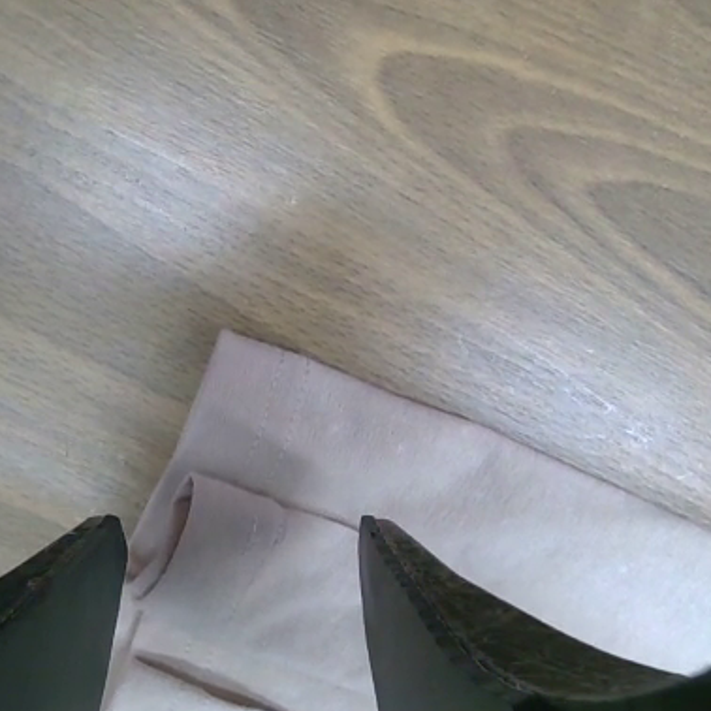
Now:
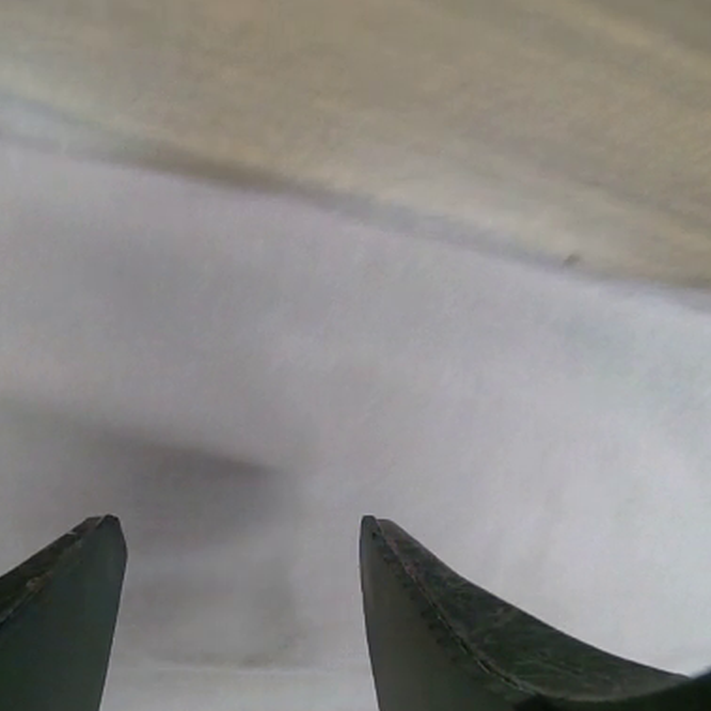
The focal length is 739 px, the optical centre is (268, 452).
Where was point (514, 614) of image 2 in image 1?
on the gripper
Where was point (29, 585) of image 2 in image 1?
on the gripper
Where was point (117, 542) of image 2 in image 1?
on the gripper
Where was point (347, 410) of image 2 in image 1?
out of view
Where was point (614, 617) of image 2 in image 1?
out of view
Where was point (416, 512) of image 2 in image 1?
out of view
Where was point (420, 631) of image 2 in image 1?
on the gripper
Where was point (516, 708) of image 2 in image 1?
on the gripper
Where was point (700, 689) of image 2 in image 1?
on the gripper
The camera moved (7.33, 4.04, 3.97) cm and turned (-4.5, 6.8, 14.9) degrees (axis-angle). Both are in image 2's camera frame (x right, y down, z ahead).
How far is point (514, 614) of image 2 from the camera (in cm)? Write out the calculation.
Same point in image 1: it moves with the camera, so can't triangulate
Depth ≈ 9.4 cm
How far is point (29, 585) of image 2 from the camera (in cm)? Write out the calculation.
Same point in image 1: it moves with the camera, so can't triangulate
Depth ≈ 10.5 cm
